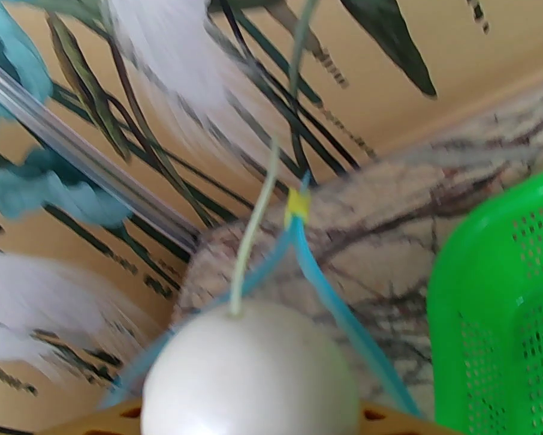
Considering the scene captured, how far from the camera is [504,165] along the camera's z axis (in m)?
0.364

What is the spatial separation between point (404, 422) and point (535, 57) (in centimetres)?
47.1

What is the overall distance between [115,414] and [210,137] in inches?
21.02

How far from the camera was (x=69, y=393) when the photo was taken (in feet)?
1.717

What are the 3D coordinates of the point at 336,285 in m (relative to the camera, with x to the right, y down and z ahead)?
(0.073, 0.077, 0.445)

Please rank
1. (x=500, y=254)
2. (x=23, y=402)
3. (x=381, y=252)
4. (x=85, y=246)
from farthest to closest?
(x=85, y=246) > (x=23, y=402) > (x=381, y=252) > (x=500, y=254)

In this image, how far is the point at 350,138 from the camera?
53.5 centimetres

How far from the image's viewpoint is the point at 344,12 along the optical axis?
0.393 m

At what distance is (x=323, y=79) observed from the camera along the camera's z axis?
469 millimetres

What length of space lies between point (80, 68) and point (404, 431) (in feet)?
1.970

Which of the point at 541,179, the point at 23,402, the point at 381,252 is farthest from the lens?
the point at 23,402

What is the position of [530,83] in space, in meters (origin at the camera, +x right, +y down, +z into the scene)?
(0.318, -0.154, 0.388)

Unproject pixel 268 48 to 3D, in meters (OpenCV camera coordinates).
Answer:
(-0.002, -0.198, 0.447)

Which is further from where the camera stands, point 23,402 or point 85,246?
point 85,246

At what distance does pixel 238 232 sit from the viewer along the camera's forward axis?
655 mm

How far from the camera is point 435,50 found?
0.402m

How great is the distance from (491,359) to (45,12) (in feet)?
2.098

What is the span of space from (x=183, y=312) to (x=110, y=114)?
0.334m

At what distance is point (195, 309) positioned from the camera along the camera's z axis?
0.607 meters

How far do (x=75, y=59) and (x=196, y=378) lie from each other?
578 millimetres

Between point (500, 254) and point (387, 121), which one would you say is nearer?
point (500, 254)

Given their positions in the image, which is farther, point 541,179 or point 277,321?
point 541,179

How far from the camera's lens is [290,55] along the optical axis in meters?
0.450
